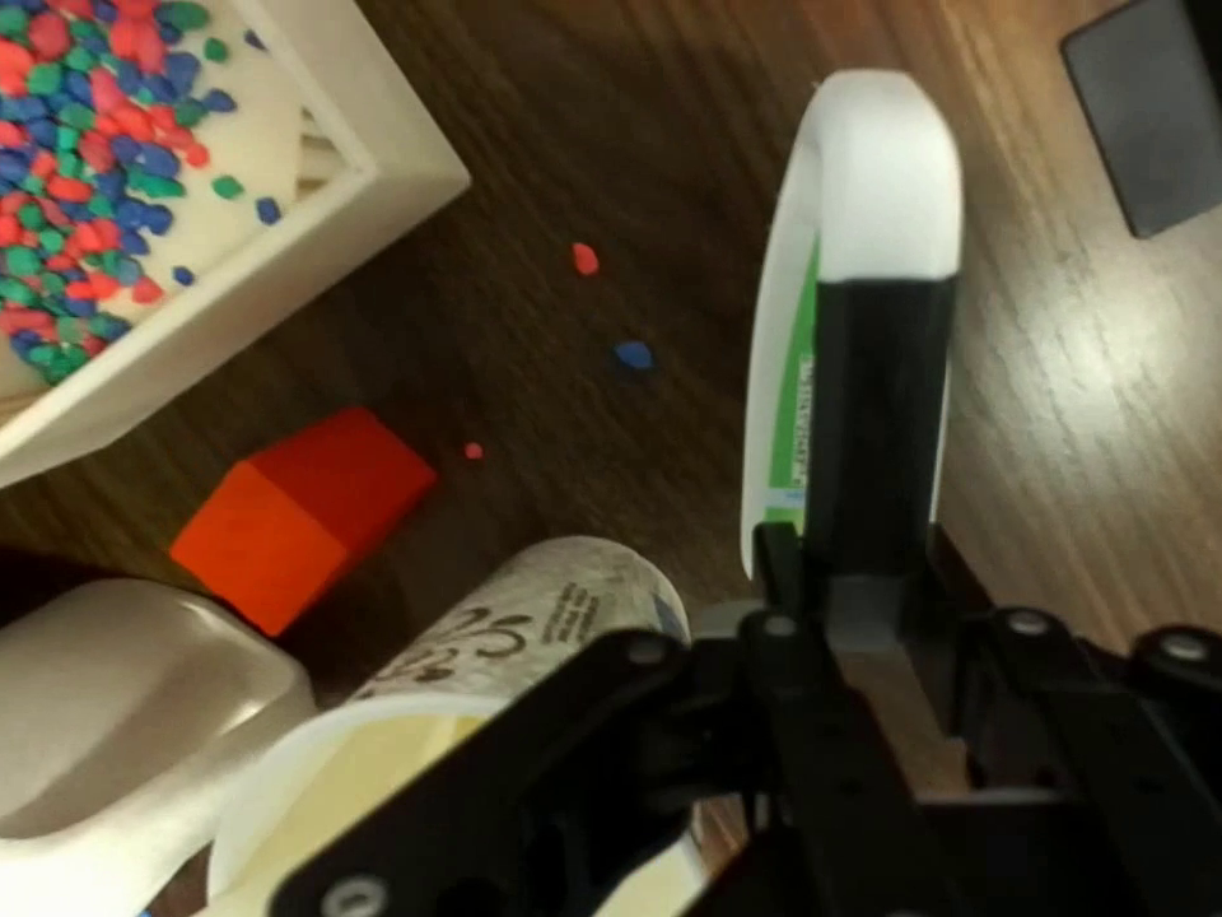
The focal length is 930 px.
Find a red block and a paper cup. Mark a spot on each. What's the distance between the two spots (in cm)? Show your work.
Red block: at (309, 501), depth ≈ 19.9 cm
Paper cup: at (575, 590), depth ≈ 21.0 cm
Offset across the image ≈ 5.9 cm
Depth offset = 21.0 − 19.9 = 1.1 cm
Total distance = √(offset across the image² + depth offset²) = √(5.9² + 1.1²) = 6.0 cm
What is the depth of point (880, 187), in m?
0.125
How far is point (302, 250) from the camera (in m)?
0.184
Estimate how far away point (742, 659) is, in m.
0.121
